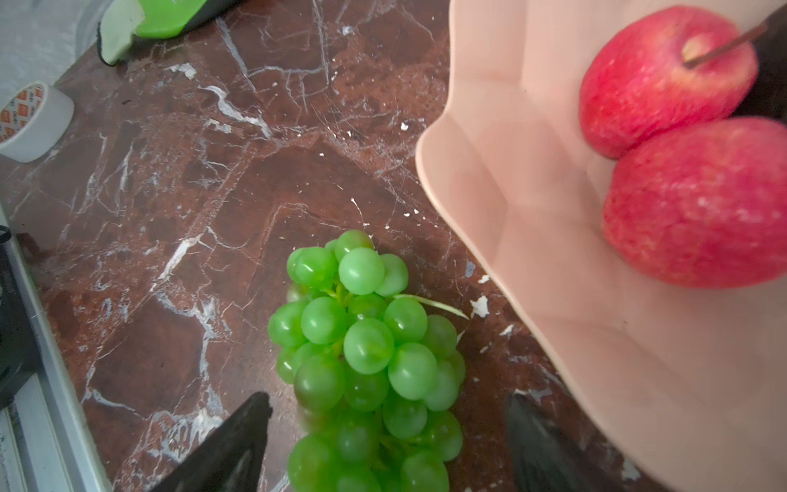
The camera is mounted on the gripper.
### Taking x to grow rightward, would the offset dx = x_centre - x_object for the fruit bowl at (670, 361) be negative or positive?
negative

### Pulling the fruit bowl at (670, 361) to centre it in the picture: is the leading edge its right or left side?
left

